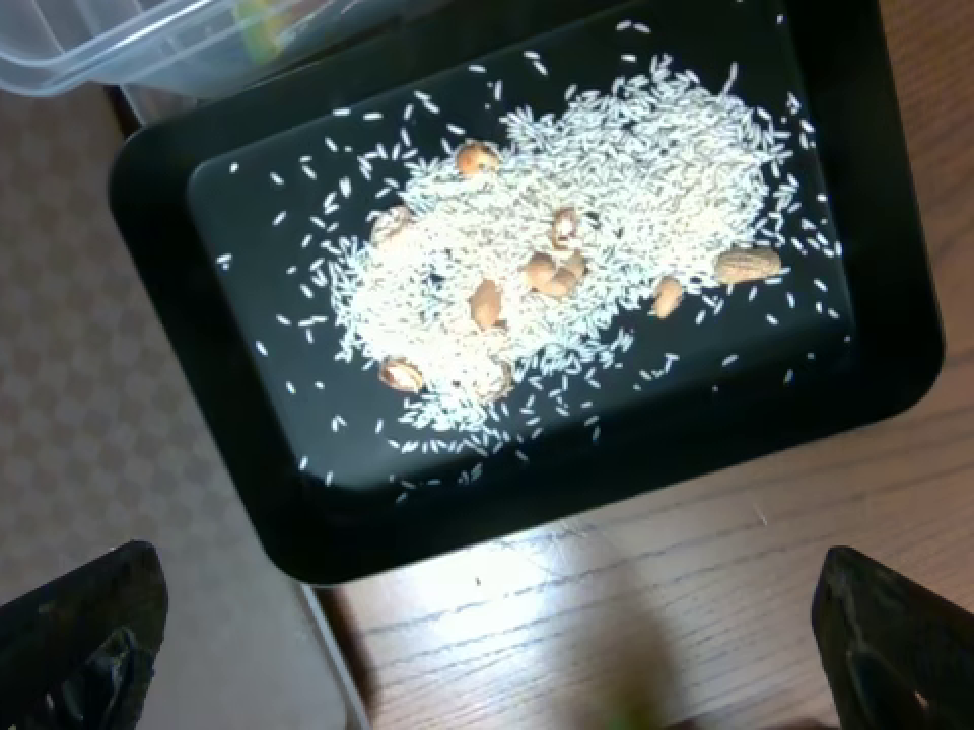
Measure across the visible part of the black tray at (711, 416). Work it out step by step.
Real size ~ 27.5 cm
Opposite edges: (181, 362), (902, 139)
Size in the image = sqrt((902 - 181)**2 + (362 - 139)**2) = 755 px
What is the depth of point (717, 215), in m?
0.27
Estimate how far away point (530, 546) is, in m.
0.31
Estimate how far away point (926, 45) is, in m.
0.26
